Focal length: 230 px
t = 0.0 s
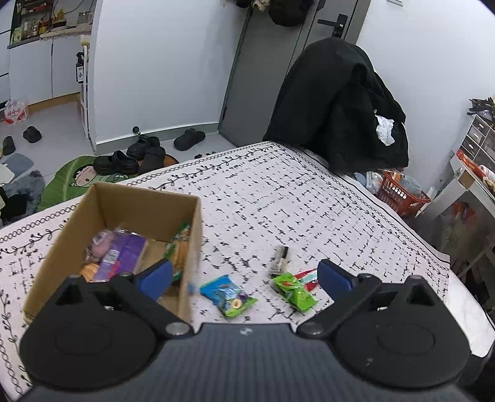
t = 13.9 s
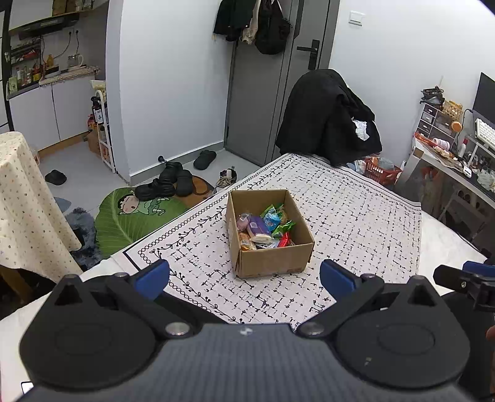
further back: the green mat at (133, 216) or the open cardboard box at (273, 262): the green mat
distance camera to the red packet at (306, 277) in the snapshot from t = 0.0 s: 31.3 cm
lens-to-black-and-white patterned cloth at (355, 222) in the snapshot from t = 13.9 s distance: 63.0 cm
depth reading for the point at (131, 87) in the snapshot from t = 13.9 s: 106.5 cm
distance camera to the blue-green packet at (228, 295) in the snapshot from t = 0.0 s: 26.5 cm
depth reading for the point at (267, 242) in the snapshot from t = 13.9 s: 50.2 cm
